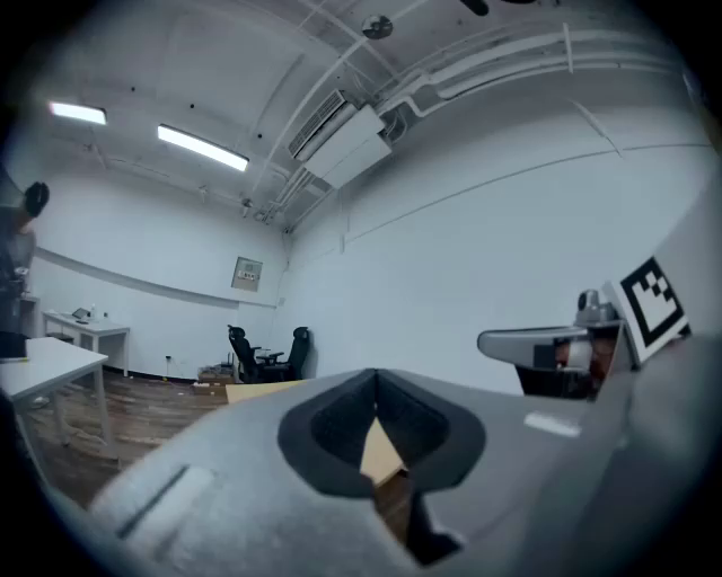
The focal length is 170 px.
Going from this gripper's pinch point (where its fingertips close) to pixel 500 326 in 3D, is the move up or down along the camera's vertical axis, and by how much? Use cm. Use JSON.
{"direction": "down", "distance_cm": 16.0}

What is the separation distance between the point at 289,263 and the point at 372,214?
171.8 cm

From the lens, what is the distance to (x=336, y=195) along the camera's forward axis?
216.7 cm

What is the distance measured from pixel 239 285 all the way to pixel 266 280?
1.524 feet

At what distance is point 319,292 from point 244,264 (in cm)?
159.8

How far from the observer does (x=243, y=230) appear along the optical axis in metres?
2.394

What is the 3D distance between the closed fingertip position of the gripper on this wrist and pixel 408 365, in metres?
1.116

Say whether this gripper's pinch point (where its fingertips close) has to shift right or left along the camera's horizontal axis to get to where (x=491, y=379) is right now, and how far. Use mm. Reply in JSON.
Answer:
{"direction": "right", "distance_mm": 673}

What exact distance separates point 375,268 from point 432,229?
570mm

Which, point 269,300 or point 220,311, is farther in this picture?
point 269,300

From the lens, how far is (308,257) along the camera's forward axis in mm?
2269

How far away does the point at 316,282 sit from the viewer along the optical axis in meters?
1.996

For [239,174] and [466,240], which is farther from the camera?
[239,174]

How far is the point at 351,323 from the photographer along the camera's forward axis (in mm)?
1503

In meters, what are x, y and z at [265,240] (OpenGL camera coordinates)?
(-1.779, 0.831, -2.695)

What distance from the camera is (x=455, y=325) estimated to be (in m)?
0.955

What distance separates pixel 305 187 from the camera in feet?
6.825

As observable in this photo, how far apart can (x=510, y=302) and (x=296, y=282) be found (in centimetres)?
239.9

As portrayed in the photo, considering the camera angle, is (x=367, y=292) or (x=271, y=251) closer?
(x=367, y=292)

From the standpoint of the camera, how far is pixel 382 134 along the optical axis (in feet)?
4.258

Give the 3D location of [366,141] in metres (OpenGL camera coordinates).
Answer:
(-0.005, 1.359, -1.293)

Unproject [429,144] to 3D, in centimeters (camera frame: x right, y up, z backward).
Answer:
(62.5, 142.9, -134.7)

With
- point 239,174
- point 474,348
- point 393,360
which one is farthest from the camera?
point 239,174

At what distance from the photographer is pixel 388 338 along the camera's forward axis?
123.1 centimetres

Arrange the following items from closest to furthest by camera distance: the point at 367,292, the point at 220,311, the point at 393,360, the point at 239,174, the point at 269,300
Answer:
the point at 393,360
the point at 367,292
the point at 239,174
the point at 220,311
the point at 269,300

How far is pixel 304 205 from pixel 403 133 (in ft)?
5.946

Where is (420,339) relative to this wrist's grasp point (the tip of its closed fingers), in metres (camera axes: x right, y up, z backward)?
(0.348, -0.295, -0.967)
